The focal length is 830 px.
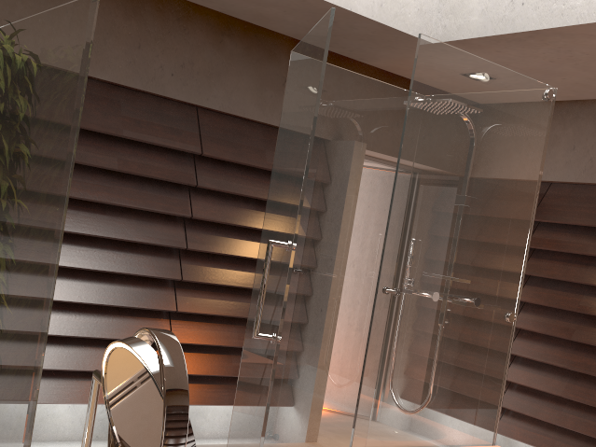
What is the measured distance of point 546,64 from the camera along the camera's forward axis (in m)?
4.66

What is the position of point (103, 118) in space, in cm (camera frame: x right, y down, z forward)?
(-107, -58, 464)

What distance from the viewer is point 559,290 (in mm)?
5534

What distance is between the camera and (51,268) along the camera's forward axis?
2020mm

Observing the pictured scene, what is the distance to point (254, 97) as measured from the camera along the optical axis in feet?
17.2

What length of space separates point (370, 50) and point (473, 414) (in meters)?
2.35

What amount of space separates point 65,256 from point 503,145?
2408 millimetres

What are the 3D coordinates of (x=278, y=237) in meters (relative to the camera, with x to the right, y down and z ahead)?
(-0.08, 0.06, 3.54)

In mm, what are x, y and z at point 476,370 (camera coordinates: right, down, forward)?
(812, 671, 3714)

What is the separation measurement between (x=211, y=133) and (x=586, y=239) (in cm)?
254

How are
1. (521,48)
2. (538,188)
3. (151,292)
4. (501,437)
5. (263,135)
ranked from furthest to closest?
(501,437) → (263,135) → (151,292) → (521,48) → (538,188)

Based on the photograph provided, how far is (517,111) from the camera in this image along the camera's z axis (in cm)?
372

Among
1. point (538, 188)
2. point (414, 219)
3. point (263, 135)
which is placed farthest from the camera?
point (263, 135)

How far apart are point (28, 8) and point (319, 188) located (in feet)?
7.90

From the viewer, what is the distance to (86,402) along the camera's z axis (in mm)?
4654

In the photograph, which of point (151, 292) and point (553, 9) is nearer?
point (553, 9)

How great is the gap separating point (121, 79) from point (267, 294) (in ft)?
5.91

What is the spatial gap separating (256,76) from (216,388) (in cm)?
197

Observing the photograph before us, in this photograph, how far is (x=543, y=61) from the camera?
459 cm

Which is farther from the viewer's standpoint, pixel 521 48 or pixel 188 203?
pixel 188 203

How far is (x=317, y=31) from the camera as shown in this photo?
343cm

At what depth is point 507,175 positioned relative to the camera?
12.2ft

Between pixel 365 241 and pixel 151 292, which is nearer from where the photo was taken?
pixel 365 241
